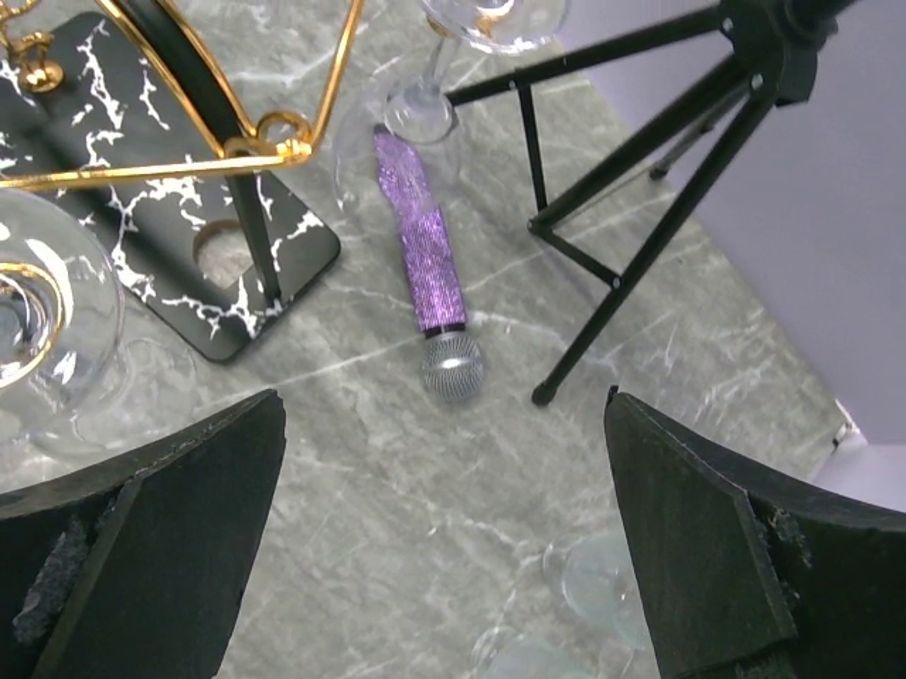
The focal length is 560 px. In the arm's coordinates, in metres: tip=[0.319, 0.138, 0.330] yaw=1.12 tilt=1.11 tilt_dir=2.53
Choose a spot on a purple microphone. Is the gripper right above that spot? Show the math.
Purple microphone: at (426, 270)
Going straight down, the gripper lands at: (334, 435)
Offset right in the picture: about 0.064 m
Offset up in the picture: about 0.133 m
Picture right, in the arm's axes = (cos(yaw), sin(yaw)) = (cos(1.12), sin(1.12)) = (0.436, 0.900)
Picture up, in the arm's axes = (-sin(yaw), cos(yaw)) = (-0.900, 0.436)
Move = offset right * picture right + offset up * picture up = 0.064 * (0.436, 0.900) + 0.133 * (-0.900, 0.436) = (-0.092, 0.116) m
Goal = tip + move = (0.319, 0.138) + (-0.092, 0.116) = (0.227, 0.254) m
Distance to move = sqrt((-0.092)^2 + 0.116^2) = 0.148 m
Lined up (within 0.02 m)? 0.148 >= 0.02, so no
